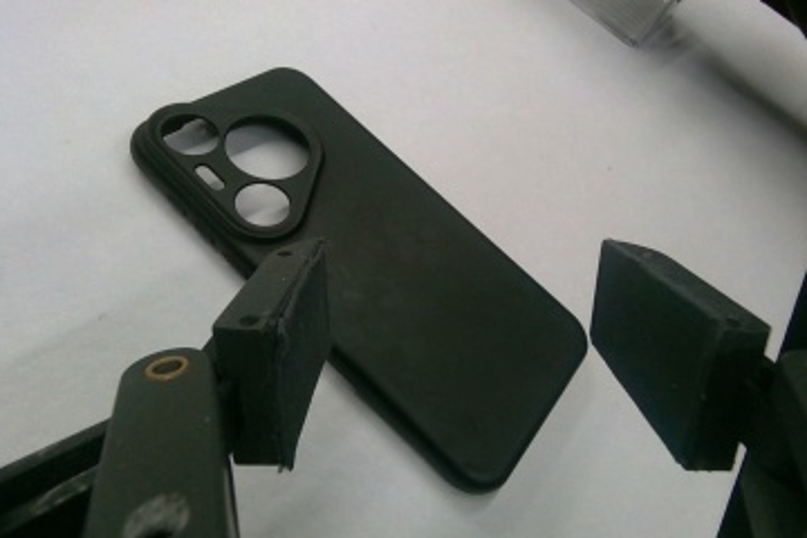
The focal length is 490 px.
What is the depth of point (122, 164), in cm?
16.3
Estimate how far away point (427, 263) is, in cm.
17.0
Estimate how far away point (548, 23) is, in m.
0.303
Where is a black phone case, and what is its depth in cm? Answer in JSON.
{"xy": [460, 346], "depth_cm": 15.8}
